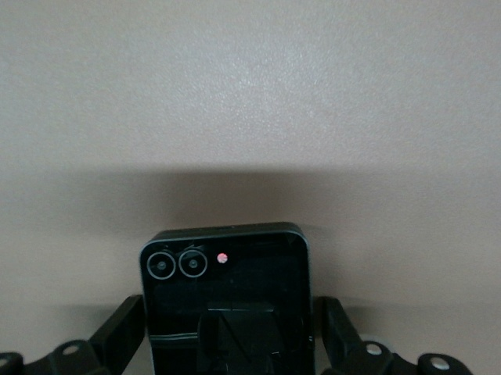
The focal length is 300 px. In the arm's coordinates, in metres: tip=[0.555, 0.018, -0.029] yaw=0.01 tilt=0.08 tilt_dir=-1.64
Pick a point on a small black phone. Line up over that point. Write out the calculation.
Small black phone: pixel (228, 290)
Spot straight below the gripper: (233, 305)
Error right in the picture ≈ 0.001 m
Error up in the picture ≈ 0.027 m
Picture right, in the arm's axes = (cos(yaw), sin(yaw)) = (cos(0.01), sin(0.01)) = (1.000, 0.010)
Picture up, in the arm's axes = (-sin(yaw), cos(yaw)) = (-0.010, 1.000)
Move = error right × picture right + error up × picture up = 0.001 × (1.000, 0.010) + 0.027 × (-0.010, 1.000) = (0.001, 0.027) m
New position = tip + move = (0.555, 0.018) + (0.001, 0.027) = (0.556, 0.045) m
Length of the move = √(0.001² + 0.027²) = 0.027 m
Lined up before the move (within 0.02 m)? 0.027 ≥ 0.02, so no
